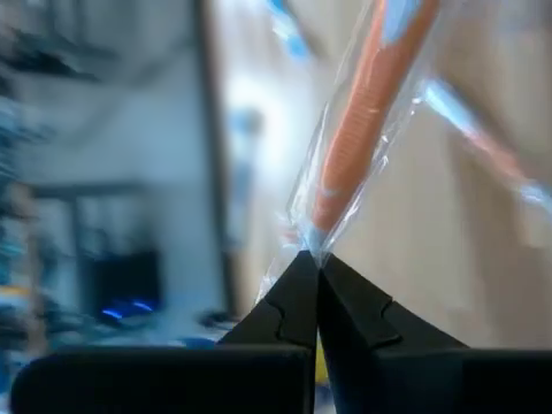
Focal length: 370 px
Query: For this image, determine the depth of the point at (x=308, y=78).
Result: 38.8 centimeters
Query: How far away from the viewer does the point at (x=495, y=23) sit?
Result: 25.2 centimeters
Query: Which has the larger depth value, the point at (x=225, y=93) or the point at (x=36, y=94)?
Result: the point at (x=36, y=94)
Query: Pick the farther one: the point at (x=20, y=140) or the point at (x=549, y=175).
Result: the point at (x=20, y=140)
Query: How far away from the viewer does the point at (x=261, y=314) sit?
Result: 6.8 centimeters
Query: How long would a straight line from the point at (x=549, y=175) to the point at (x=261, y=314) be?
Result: 24.8 centimeters
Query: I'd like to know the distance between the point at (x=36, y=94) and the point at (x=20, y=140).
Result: 37.9 centimeters
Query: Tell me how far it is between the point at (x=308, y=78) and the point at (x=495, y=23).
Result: 17.9 centimeters
